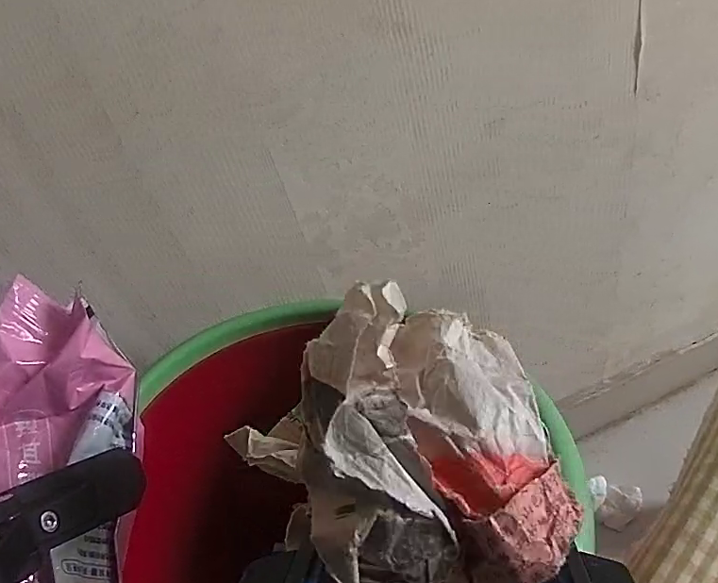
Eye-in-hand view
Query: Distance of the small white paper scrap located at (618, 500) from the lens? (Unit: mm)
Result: 632 mm.
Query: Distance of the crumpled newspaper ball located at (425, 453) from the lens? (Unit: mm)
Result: 90 mm.
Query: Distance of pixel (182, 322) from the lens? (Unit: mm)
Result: 397 mm.
